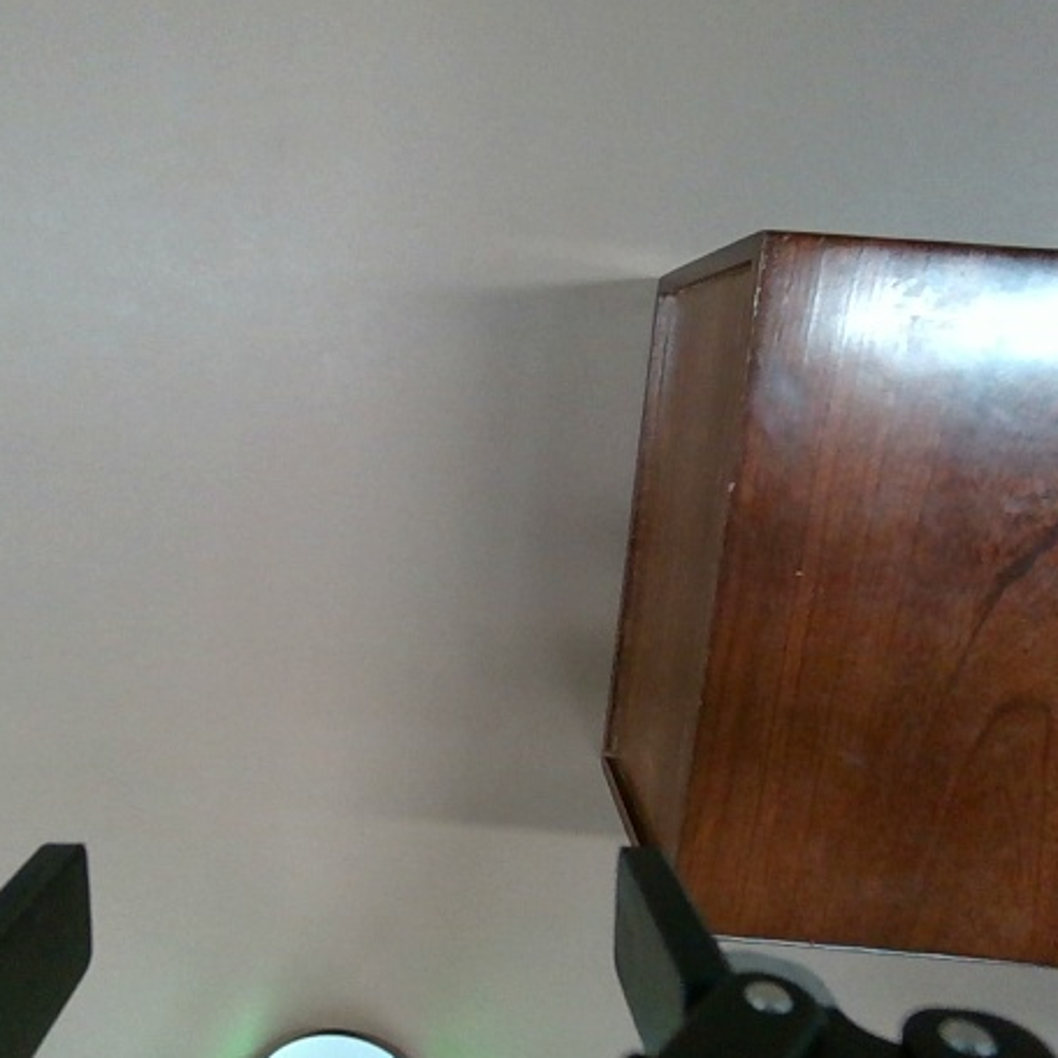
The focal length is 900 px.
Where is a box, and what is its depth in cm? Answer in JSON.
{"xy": [912, 592], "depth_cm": 41.6}
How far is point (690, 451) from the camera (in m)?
0.49
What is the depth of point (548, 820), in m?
0.68
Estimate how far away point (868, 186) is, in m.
0.58
